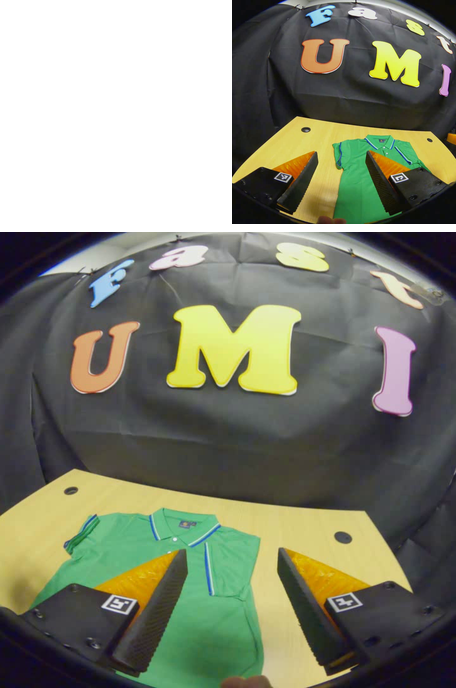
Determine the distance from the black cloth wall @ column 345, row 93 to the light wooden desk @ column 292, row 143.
The actual distance between the black cloth wall @ column 345, row 93 and the light wooden desk @ column 292, row 143 is close to 41.1 cm.

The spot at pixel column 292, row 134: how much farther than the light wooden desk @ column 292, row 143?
The range offset of the spot at pixel column 292, row 134 beyond the light wooden desk @ column 292, row 143 is 6.5 cm.

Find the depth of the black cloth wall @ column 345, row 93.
From the lens, the black cloth wall @ column 345, row 93 is about 56.2 cm away.

